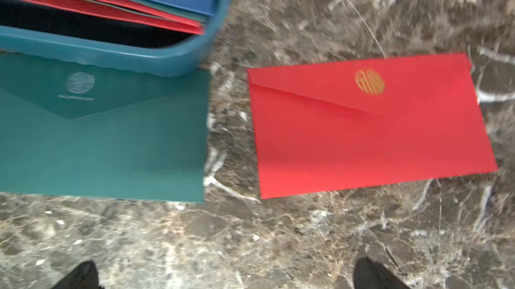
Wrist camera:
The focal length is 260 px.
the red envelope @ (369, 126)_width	4.3 inches
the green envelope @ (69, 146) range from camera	8.5 inches
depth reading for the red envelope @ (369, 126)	9.4 inches
